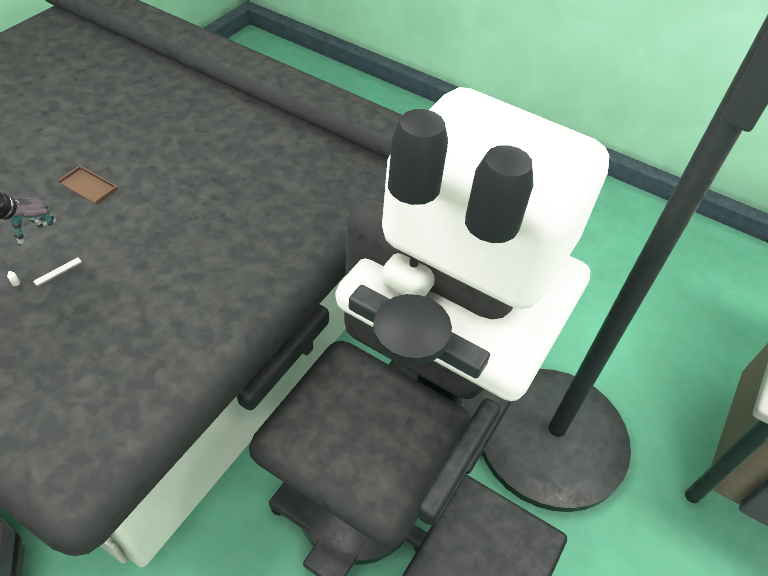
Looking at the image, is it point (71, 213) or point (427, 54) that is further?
point (427, 54)

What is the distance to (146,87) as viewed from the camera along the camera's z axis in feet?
8.391

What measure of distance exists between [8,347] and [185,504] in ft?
2.669

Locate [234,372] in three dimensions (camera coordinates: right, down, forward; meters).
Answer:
(-0.406, 0.229, 1.832)

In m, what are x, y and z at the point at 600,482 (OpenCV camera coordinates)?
(0.811, 0.729, 2.529)

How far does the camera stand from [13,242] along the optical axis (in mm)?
2034

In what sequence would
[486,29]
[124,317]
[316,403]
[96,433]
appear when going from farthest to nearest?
[486,29]
[316,403]
[124,317]
[96,433]

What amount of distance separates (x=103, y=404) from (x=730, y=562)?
219.3 cm

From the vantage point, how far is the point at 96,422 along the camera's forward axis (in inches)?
66.23

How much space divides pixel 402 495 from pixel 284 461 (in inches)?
13.77

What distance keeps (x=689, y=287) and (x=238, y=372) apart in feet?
7.701

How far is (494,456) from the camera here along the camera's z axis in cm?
257.5

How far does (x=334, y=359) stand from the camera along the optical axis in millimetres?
2151

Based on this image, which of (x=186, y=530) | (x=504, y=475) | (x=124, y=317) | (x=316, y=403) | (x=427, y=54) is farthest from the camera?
(x=427, y=54)

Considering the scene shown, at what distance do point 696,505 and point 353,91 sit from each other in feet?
9.401

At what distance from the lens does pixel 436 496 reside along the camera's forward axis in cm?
174.2

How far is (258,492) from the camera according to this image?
2476 mm

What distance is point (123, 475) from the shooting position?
5.287 ft

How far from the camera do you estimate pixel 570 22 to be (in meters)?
3.378

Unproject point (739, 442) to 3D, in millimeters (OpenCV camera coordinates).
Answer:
(1175, 511, 2231)

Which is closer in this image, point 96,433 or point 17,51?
point 96,433

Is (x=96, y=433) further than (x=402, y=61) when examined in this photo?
No

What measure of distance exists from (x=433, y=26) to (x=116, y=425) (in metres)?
2.970
